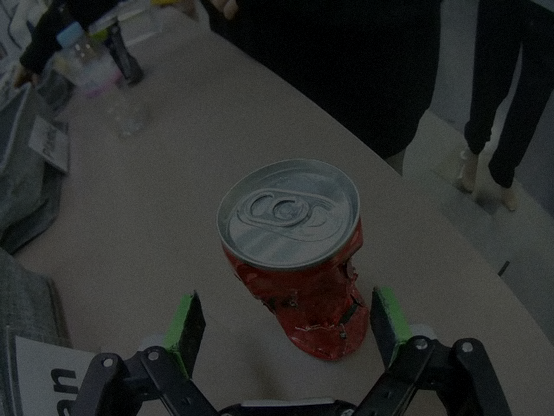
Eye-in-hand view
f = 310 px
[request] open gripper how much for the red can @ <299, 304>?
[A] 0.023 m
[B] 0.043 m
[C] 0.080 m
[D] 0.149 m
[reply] [B]
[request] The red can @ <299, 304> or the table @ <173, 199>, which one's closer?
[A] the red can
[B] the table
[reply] [A]
